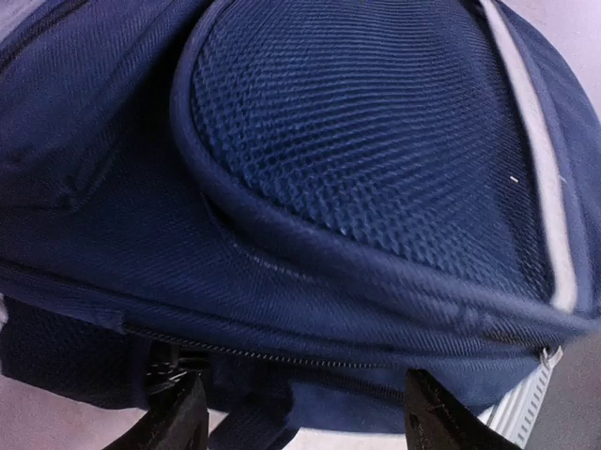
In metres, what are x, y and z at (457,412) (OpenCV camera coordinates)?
(0.037, 0.045, 0.064)

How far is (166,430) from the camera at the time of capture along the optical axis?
6.4 centimetres

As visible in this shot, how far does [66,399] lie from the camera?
0.16 m

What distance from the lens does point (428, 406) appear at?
2.90 inches

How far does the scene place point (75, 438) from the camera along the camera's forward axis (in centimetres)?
15.4

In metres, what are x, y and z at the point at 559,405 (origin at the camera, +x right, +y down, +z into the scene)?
(0.341, 0.238, 0.298)

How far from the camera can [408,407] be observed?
89 millimetres

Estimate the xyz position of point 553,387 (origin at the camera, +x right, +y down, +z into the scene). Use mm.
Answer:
(325, 209, 304)

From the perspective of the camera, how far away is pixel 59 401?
0.521ft

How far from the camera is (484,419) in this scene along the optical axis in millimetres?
259

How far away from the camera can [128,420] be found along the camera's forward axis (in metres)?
0.17

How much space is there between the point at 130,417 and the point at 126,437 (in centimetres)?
16.0

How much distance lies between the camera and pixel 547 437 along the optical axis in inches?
10.79

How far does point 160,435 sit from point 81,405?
17.0 centimetres
